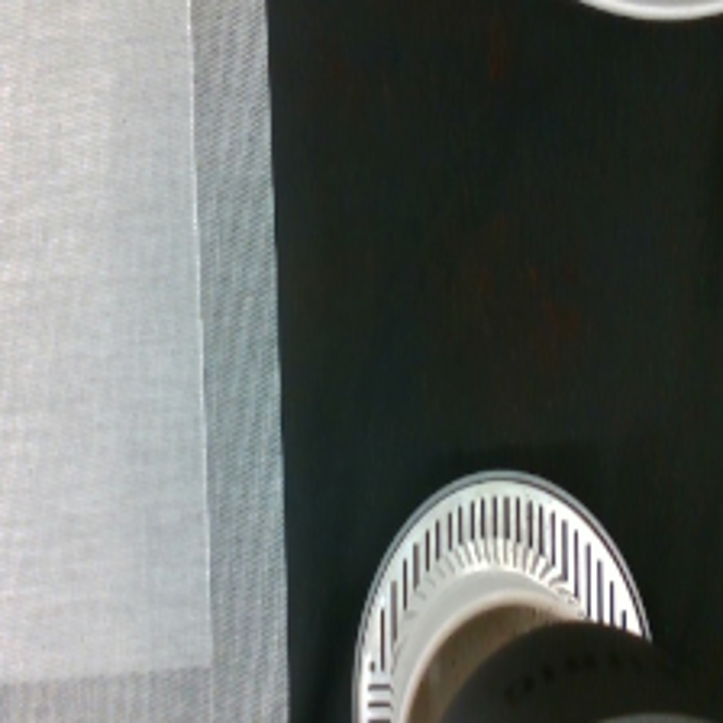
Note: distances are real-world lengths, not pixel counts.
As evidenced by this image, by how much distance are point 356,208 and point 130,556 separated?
175 mm

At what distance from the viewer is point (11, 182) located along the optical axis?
0.436 meters

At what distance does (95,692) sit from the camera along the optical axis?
0.429 m

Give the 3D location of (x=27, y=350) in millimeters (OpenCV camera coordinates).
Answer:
(-187, -4, 434)

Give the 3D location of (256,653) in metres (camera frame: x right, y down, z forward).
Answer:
(-0.062, 0.104, 0.425)

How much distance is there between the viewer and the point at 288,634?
0.424 metres

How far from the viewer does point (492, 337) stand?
423 mm

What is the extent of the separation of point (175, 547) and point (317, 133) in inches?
6.59

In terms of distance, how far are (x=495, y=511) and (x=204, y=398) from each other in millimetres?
160

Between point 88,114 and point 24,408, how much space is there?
0.112 metres

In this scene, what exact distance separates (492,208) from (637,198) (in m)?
0.076

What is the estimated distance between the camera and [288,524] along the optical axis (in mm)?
426

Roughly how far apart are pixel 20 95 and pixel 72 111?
29mm

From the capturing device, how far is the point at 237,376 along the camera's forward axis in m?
0.429

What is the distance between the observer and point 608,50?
16.66 inches

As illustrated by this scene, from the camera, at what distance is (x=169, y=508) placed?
430mm

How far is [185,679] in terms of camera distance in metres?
0.427

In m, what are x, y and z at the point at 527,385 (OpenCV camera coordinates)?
(0.082, 0.008, 0.421)
